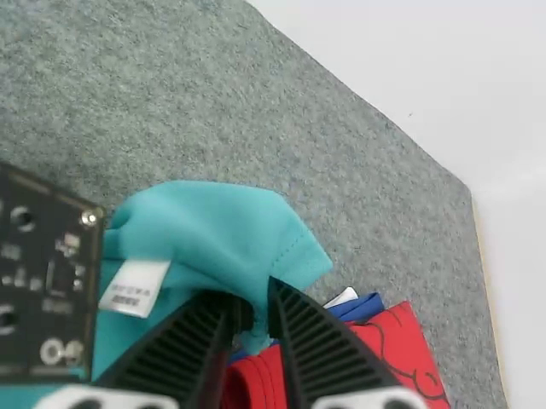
Q: Depth comparison between point column 374, row 147 and point column 315, row 369: which is farther? Answer in a sentence.
A: Of point column 374, row 147 and point column 315, row 369, the one with the larger depth is point column 374, row 147.
Q: i need the depth for point column 223, row 22
I need it in centimetres. Roughly is fine. Answer in a sentence.
A: The estimated depth of point column 223, row 22 from the camera is 33 cm.
Q: Where along the depth axis is point column 424, row 41, counting from the camera (centimetres)? Roughly is fine. Answer in a sentence.
A: Looking through the camera, point column 424, row 41 is about 41 cm away.
Q: Any idea how far point column 315, row 369 is from point column 424, row 41 (centimetres)? Roughly is fine. Reply in plain English.
A: Straight-line distance, point column 315, row 369 to point column 424, row 41: 42 cm.
